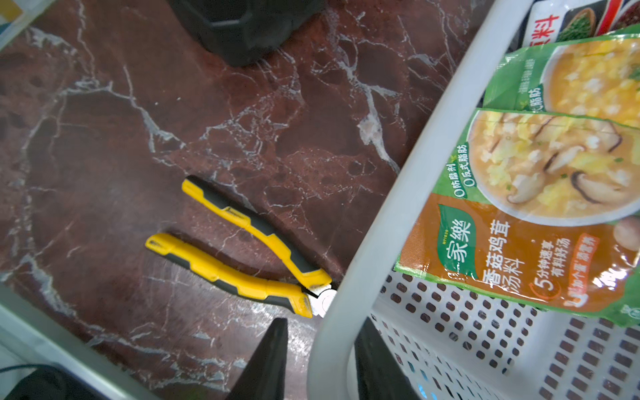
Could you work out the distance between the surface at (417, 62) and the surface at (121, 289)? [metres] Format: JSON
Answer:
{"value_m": 0.289}
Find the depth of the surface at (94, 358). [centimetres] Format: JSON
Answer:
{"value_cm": 15.3}
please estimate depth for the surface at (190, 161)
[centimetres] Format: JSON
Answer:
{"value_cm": 16.7}
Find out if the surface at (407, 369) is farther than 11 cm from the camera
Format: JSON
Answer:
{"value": true}
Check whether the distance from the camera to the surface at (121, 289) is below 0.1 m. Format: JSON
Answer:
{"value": false}
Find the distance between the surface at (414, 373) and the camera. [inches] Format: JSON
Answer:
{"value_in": 5.8}
